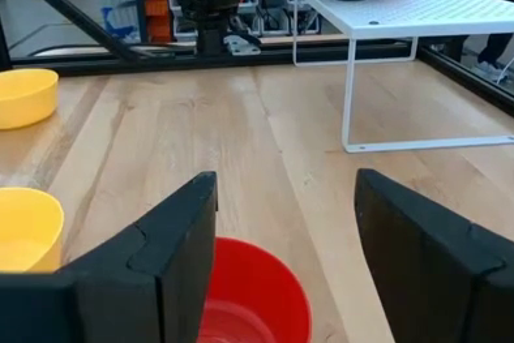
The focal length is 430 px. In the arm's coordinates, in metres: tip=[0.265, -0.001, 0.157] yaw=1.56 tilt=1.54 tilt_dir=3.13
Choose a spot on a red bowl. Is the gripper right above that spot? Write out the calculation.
Red bowl: pixel (256, 314)
Going straight down, the gripper lands: below the picture
Gap right in the picture: about -0.009 m
Gap up in the picture: about 0.102 m
Picture right, in the arm's axes = (cos(yaw), sin(yaw)) = (cos(1.56), sin(1.56)) = (0.011, 1.000)
Picture up, in the arm's axes = (-sin(yaw), cos(yaw)) = (-1.000, 0.011)
Move = gap right * picture right + gap up * picture up = -0.009 * (0.011, 1.000) + 0.102 * (-1.000, 0.011) = (-0.102, -0.008) m
Target = tip + move = (0.265, -0.001) + (-0.102, -0.008) = (0.163, -0.009) m
Distance to move = sqrt((-0.102)^2 + (-0.008)^2) = 0.102 m
Lined up (within 0.02 m)? 0.102 >= 0.02, so no
